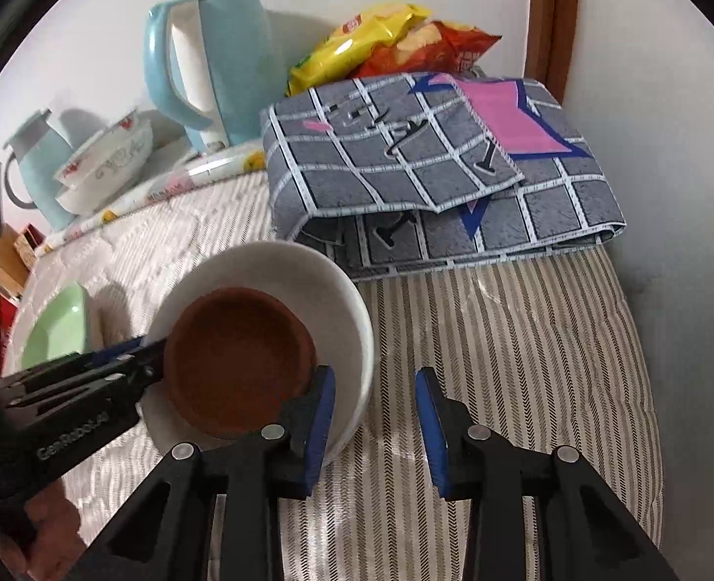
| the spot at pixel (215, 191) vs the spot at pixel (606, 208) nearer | spot at pixel (606, 208) |
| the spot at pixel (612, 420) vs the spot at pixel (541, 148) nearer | spot at pixel (612, 420) |
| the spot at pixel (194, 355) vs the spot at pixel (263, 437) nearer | spot at pixel (263, 437) |
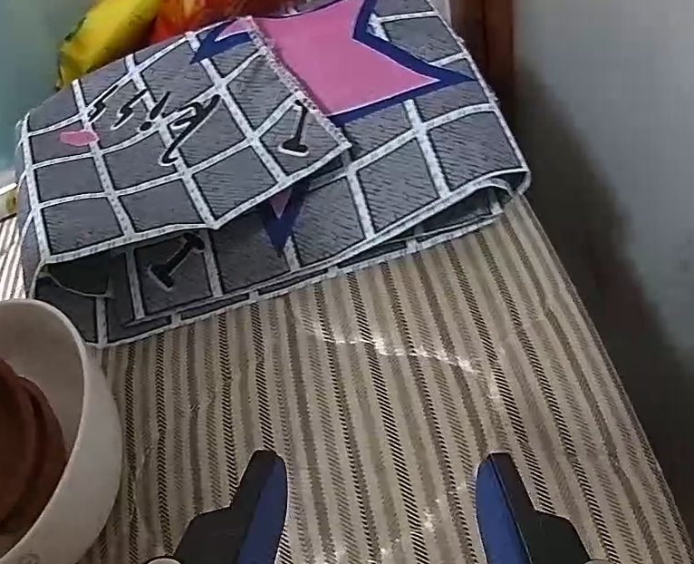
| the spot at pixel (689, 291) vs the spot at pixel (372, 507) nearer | spot at pixel (372, 507) |
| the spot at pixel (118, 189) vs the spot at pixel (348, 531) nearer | spot at pixel (348, 531) |
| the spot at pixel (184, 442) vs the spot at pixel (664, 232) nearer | spot at pixel (184, 442) |
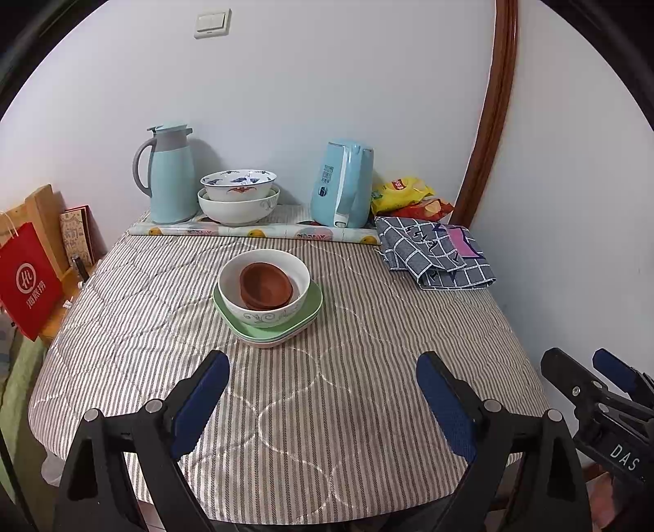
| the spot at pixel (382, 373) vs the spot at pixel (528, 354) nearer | spot at pixel (382, 373) |
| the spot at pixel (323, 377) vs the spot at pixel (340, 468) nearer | spot at pixel (340, 468) |
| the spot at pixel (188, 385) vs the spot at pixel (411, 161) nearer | spot at pixel (188, 385) |
